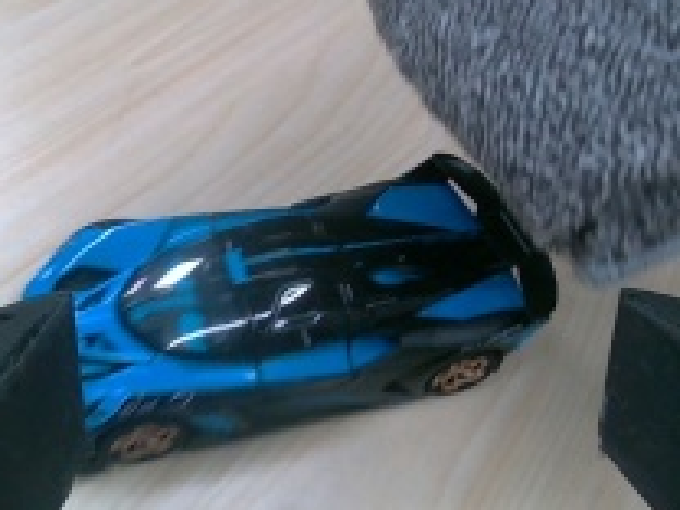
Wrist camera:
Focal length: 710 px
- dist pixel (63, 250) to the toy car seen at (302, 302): 7 cm
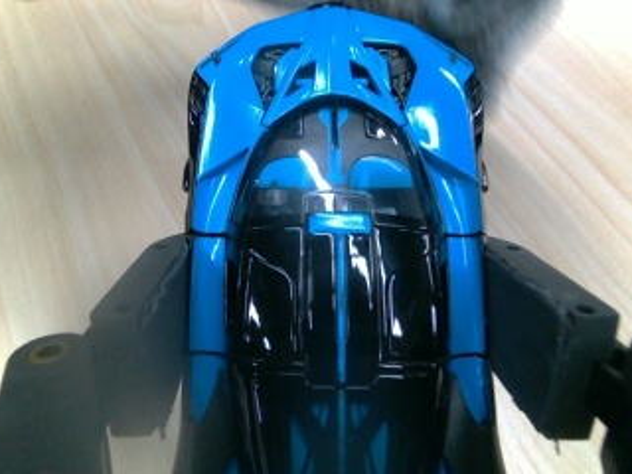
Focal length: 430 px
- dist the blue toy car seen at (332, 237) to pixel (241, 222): 2 cm
